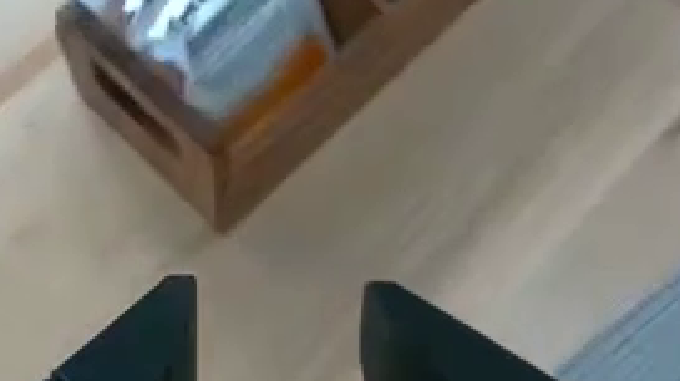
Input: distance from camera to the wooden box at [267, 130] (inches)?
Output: 9.9
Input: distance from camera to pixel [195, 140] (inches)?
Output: 9.4
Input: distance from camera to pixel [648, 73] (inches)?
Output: 12.9
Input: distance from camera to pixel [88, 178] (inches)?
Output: 11.3
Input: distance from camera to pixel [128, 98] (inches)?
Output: 10.4
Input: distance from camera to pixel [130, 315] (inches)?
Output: 3.5
